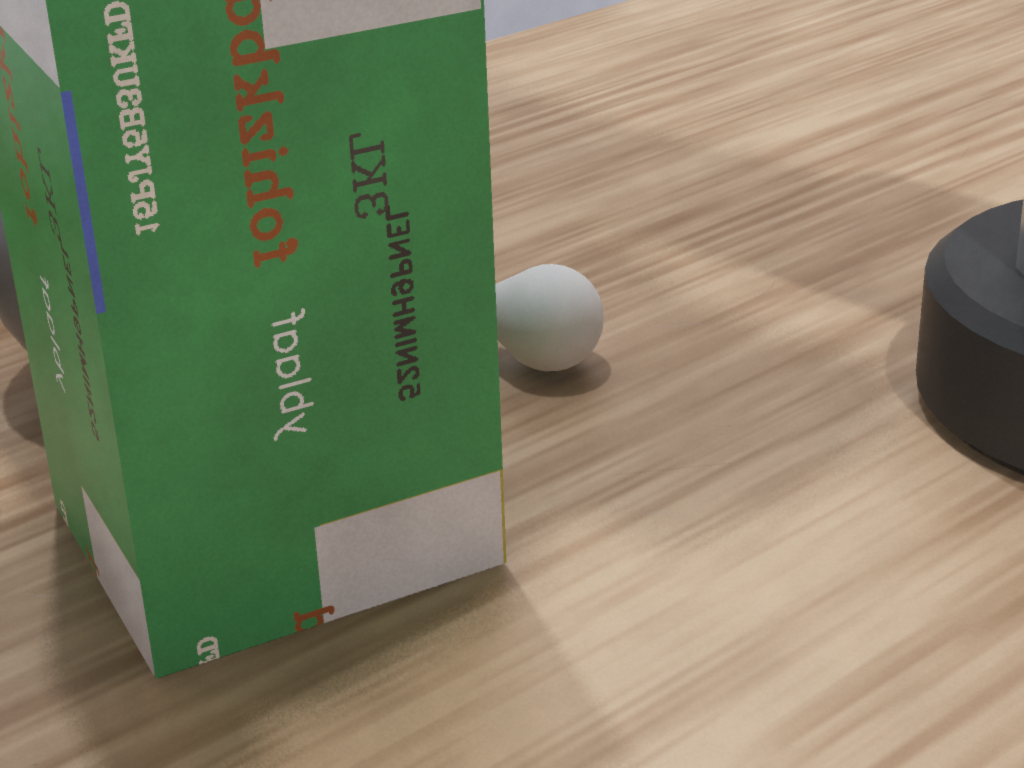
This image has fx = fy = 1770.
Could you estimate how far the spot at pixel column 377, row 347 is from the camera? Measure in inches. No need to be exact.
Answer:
Roughly 13 inches.
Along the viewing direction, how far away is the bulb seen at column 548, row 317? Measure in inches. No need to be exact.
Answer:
Roughly 17 inches.
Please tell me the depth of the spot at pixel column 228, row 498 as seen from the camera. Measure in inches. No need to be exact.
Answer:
Roughly 13 inches.
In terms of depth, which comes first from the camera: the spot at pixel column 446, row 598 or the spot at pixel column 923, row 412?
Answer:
The spot at pixel column 446, row 598.
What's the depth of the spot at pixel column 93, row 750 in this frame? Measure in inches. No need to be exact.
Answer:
Roughly 13 inches.
